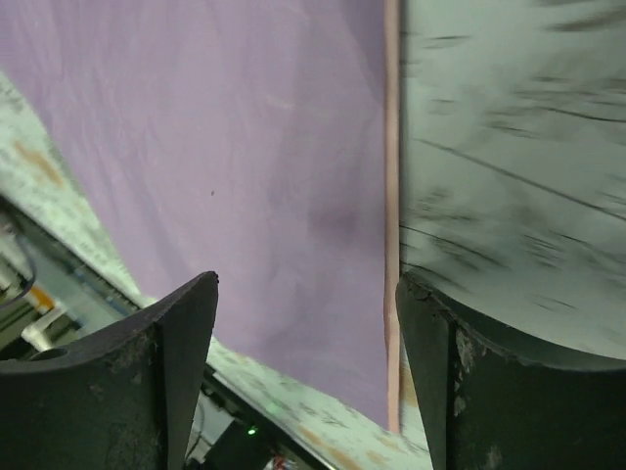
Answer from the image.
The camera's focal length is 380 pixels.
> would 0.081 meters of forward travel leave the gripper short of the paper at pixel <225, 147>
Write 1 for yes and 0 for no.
0
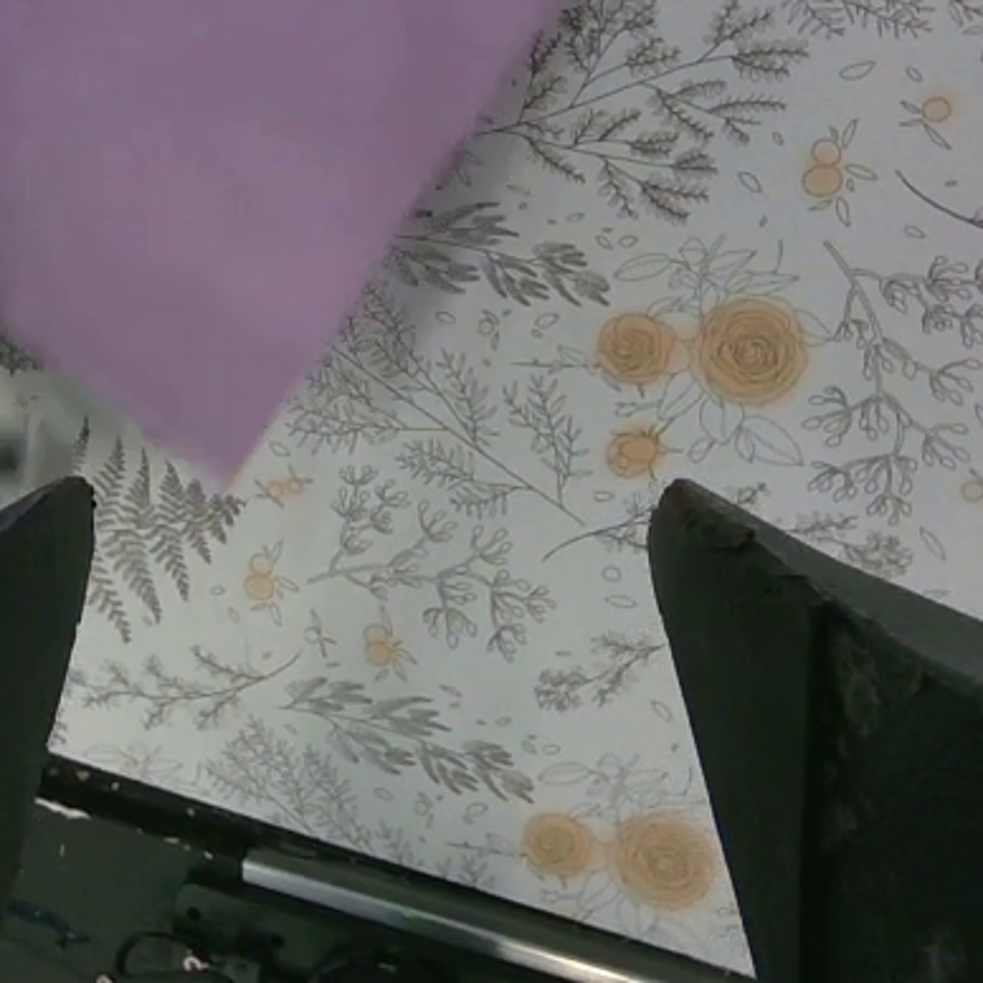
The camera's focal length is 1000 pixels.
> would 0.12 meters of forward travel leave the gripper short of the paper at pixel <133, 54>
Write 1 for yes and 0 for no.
1
